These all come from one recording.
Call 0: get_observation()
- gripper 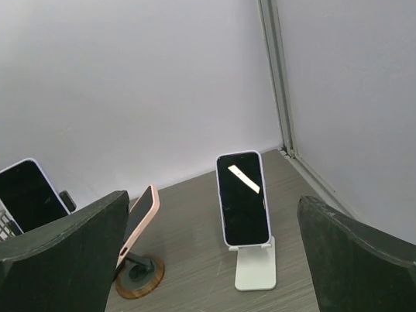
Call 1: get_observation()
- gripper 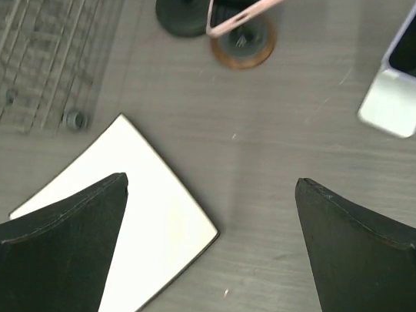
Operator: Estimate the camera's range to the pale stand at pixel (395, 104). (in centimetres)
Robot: About 35.7 centimetres.
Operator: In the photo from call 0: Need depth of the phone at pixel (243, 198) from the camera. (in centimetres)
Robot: About 47.2 centimetres.
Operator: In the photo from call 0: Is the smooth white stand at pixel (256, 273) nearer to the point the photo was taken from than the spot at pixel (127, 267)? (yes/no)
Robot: Yes.
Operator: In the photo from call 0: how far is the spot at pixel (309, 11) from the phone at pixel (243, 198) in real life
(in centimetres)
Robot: About 33.8 centimetres.
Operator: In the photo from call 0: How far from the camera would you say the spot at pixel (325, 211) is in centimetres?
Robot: About 11.4 centimetres.
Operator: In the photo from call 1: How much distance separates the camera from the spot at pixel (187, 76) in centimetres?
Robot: About 43.3 centimetres.
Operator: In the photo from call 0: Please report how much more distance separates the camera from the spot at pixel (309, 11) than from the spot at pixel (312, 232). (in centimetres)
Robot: About 39.3 centimetres.
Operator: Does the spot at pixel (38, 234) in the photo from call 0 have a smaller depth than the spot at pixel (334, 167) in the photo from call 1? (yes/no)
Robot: Yes.
